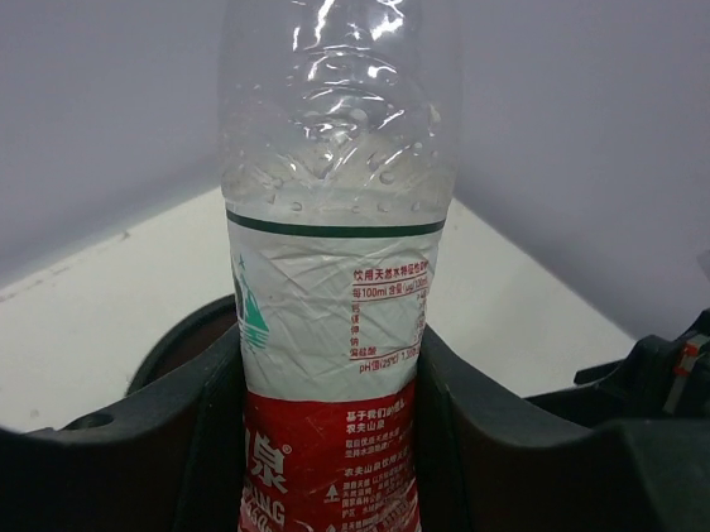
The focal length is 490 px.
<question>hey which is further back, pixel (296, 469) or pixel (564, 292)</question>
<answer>Pixel (564, 292).</answer>
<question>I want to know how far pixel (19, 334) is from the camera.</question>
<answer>0.529 metres.</answer>
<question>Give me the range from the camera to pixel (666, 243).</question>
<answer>0.655 metres.</answer>
